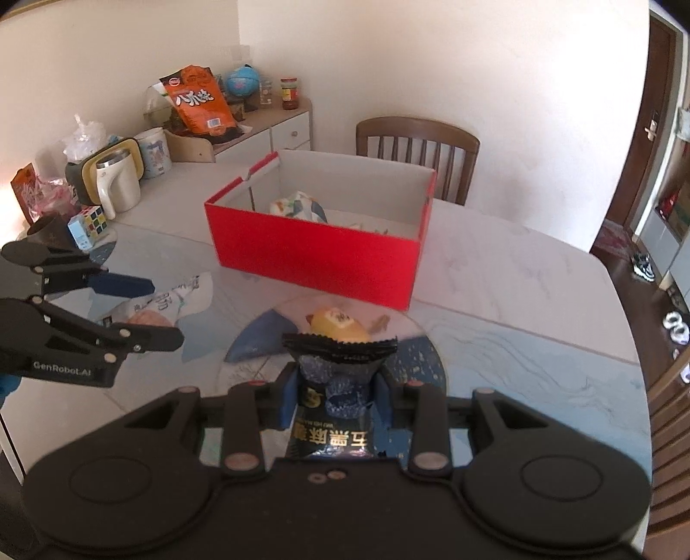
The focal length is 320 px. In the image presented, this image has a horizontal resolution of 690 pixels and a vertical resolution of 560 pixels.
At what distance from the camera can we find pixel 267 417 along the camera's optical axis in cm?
9.4

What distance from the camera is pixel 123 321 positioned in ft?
0.693

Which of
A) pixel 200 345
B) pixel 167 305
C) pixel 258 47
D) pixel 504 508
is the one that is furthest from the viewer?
pixel 258 47

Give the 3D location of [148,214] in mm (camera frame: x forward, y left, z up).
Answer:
(588, 407, 174)

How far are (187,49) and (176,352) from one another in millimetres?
1128

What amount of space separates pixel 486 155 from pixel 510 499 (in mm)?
1245

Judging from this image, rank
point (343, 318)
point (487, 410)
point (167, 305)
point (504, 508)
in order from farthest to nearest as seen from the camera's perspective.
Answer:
point (343, 318) > point (167, 305) > point (487, 410) > point (504, 508)

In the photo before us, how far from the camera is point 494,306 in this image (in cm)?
39.8

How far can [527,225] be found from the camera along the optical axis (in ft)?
3.701

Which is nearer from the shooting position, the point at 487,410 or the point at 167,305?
the point at 487,410

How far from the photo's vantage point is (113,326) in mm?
157

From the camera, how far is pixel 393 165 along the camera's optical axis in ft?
1.536

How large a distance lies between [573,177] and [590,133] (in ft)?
0.649

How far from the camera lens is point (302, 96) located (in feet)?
3.731

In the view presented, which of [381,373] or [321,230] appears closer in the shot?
[381,373]

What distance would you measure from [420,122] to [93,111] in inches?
42.29

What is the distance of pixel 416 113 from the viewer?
3.374 ft

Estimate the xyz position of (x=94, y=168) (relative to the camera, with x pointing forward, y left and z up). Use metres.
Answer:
(0.537, 0.560, 0.292)

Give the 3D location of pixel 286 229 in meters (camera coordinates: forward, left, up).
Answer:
(0.359, 0.059, 0.075)

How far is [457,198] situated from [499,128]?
0.327 metres

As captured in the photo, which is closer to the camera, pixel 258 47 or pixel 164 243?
pixel 164 243

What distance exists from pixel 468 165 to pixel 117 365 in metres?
1.173

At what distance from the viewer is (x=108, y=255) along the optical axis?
489 mm
